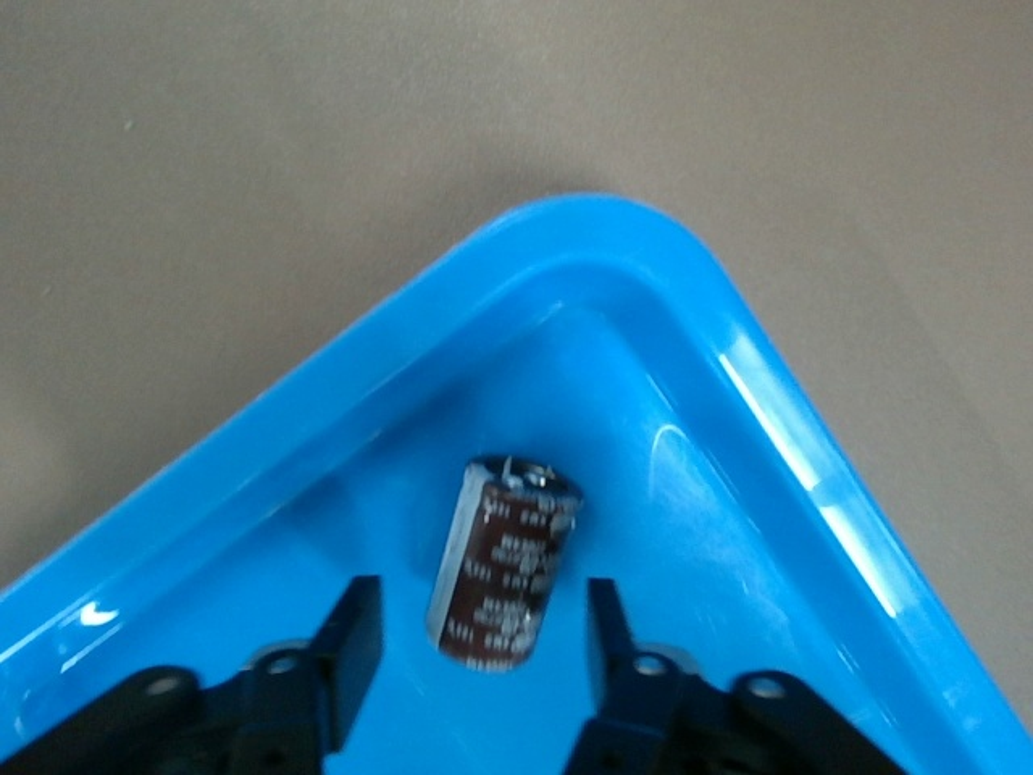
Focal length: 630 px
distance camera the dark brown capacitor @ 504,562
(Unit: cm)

Approximately 14.4 cm

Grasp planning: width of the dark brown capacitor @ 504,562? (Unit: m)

Approximately 0.027 m

